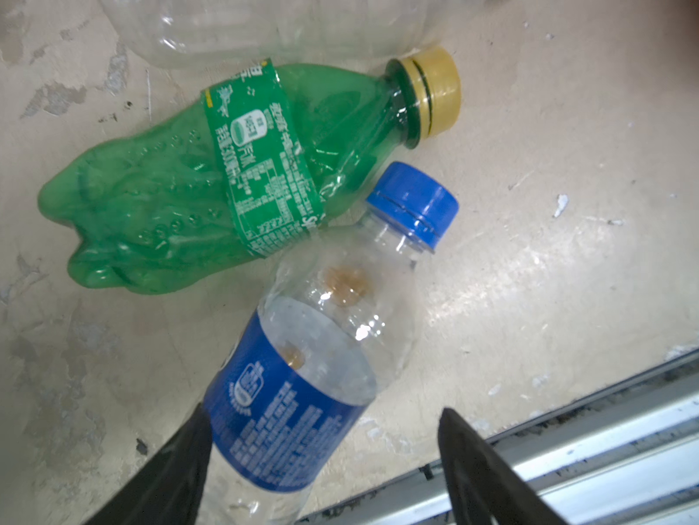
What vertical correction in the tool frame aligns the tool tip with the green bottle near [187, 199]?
5 centimetres up

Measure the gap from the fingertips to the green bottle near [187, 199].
9 centimetres

